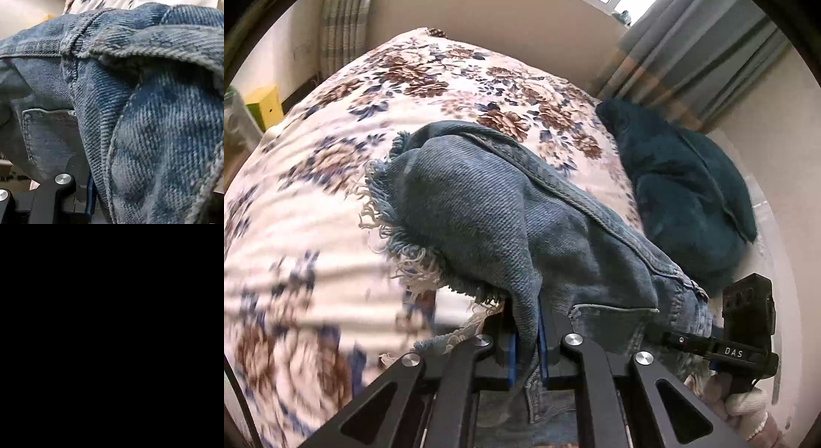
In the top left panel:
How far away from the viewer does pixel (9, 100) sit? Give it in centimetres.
20.1cm.

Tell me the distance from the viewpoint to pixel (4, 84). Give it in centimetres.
19.5cm.

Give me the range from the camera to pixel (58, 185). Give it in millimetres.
80mm.

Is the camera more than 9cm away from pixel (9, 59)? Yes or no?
Yes.

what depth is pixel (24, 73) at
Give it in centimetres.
15.2cm.

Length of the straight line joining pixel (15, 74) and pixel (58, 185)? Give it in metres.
0.130m.

